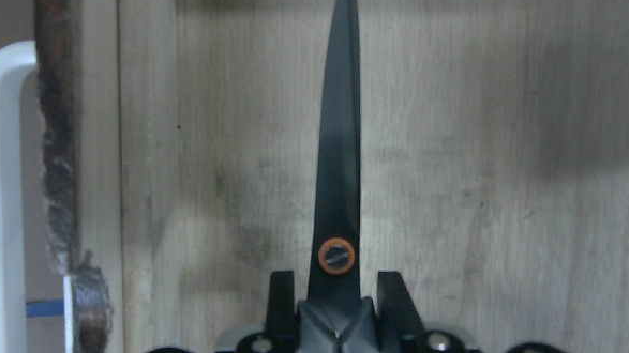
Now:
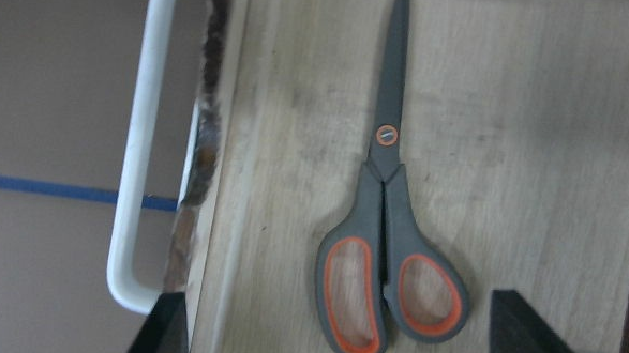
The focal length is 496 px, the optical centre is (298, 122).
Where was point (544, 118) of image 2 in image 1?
[544, 153]
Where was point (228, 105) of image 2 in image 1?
[112, 239]
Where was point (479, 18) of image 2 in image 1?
[441, 38]
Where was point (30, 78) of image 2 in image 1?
out of view
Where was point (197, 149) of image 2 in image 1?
[77, 314]
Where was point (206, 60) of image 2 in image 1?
[49, 202]
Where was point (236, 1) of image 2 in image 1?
[83, 101]
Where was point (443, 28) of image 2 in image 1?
[396, 58]
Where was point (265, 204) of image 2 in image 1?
[204, 326]
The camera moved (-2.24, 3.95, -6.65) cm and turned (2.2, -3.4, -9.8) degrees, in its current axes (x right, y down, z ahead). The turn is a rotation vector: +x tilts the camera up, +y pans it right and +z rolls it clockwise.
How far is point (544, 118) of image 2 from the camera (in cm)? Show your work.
Match in image 1: (544, 153)
Lens distortion: small
Corrected for the turn = (544, 153) rotated by (-2.2, 3.4, 9.8) degrees = (572, 219)
Parallax in y = 219 - 118 = 101 px
Pixels from centre = 219 - 122 = 97 px
Depth = (focal length * move down - pixels from centre * move ahead) / parallax = (496 * 3.95 - 97 * (-6.65)) / 101 = (1959.2 - (-645.05)) / 101 = 2604.25 / 101 = 25.8 cm
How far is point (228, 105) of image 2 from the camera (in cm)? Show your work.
Match in image 1: (112, 239)
Lens distortion: small
Corrected for the turn = (112, 239) rotated by (-2.2, 3.4, 9.8) degrees = (125, 226)
Parallax in y = 226 - 105 = 121 px
Pixels from centre = 226 - 122 = 104 px
Depth = (focal length * move down - pixels from centre * move ahead) / parallax = (496 * 3.95 - 104 * (-6.65)) / 121 = (1959.2 - (-691.6)) / 121 = 2650.8 / 121 = 21.9 cm
